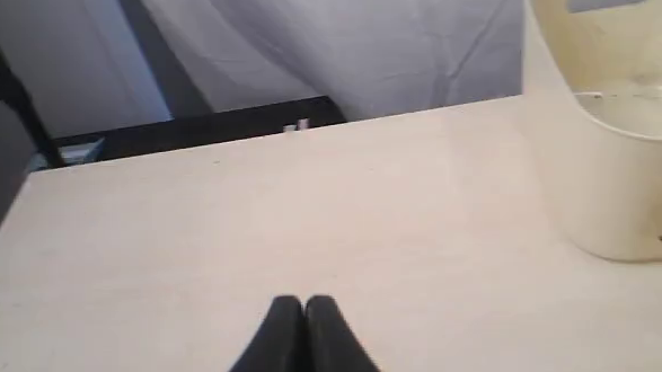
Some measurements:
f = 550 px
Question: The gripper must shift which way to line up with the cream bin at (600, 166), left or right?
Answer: Right

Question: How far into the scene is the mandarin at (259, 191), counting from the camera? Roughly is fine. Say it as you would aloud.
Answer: Not in frame

